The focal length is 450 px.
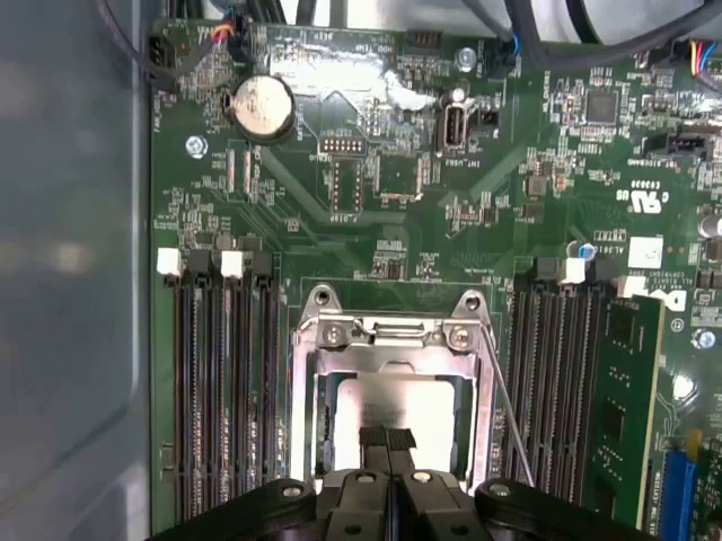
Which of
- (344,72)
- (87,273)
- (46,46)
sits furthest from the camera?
(344,72)

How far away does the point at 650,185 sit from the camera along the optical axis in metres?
0.169

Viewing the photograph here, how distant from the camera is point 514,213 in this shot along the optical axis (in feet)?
0.551

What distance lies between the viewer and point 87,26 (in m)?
0.121

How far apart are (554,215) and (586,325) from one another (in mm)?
43

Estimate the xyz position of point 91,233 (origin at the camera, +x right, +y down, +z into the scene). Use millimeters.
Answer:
(-78, -12, 129)

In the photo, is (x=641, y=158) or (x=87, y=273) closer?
(x=87, y=273)

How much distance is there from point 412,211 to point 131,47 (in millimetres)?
104

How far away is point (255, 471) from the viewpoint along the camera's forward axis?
6.72 inches

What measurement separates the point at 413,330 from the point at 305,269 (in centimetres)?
4.6

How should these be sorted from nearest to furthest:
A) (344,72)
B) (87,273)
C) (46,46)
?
(46,46)
(87,273)
(344,72)

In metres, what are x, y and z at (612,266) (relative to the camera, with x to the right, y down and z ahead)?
(0.088, -0.003, 0.155)

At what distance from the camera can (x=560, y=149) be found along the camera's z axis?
167 mm

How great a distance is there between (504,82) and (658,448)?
6.22 inches

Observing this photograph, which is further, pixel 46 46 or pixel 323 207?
pixel 323 207

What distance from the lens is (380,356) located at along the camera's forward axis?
6.43 inches

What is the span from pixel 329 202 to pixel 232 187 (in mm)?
36

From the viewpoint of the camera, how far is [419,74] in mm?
162

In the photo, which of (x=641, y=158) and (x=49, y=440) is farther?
(x=641, y=158)

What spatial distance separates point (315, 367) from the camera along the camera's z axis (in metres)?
0.165

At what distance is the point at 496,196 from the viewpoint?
0.167 m

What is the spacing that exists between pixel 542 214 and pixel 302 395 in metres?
0.113

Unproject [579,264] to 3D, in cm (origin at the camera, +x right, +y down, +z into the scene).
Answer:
(7.5, -0.4, 15.2)
